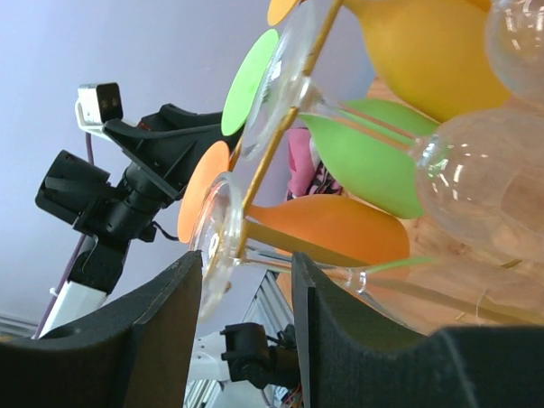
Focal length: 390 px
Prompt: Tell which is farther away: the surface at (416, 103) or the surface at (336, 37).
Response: surface at (336, 37)

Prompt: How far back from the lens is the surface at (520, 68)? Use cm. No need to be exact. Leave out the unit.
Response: 18

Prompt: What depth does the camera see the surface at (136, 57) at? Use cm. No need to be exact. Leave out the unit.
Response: 74

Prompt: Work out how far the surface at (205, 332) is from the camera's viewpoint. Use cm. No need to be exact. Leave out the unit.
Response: 96

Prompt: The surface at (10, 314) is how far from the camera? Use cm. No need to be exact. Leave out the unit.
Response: 82

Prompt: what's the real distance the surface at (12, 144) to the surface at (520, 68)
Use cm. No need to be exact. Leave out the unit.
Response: 82

